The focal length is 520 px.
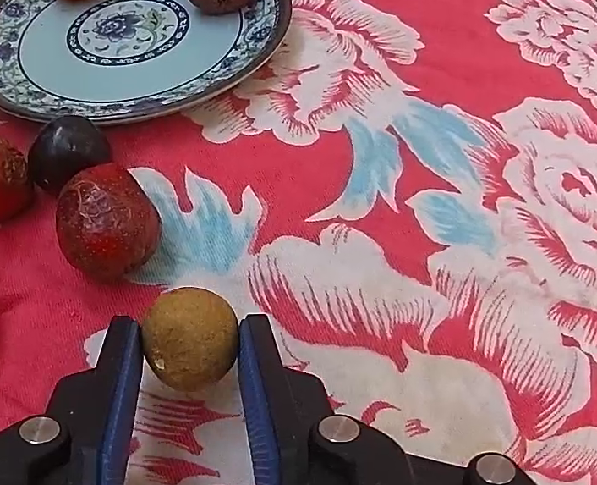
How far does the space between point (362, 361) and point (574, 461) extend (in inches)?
3.00

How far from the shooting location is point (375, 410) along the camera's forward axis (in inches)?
5.45

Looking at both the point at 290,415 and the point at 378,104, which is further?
the point at 378,104

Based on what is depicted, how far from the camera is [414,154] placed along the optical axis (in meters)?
0.19

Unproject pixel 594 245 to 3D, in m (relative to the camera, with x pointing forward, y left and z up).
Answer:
(0.173, -0.112, -0.003)

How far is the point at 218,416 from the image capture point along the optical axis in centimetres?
13.4

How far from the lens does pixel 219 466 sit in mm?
127

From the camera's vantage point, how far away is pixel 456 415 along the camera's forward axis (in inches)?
5.46

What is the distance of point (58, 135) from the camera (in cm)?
14.8

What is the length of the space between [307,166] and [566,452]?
5.07 inches

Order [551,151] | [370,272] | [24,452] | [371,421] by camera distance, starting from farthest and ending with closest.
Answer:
[551,151]
[370,272]
[371,421]
[24,452]

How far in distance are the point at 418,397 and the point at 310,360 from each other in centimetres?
3.3

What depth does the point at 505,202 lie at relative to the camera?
7.08 inches

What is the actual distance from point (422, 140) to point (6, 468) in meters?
0.17

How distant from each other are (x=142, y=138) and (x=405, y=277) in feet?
0.34

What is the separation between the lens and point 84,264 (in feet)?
0.44

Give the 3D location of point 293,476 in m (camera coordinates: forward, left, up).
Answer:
(0.074, 0.000, -0.036)

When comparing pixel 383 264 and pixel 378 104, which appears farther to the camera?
pixel 378 104

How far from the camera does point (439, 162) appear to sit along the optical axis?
0.19 m

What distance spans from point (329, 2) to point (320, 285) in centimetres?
15.4

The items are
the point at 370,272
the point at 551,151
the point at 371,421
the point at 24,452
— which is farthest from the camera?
the point at 551,151

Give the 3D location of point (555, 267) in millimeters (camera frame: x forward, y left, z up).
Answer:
(166, -90, -10)

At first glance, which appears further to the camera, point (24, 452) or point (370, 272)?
point (370, 272)
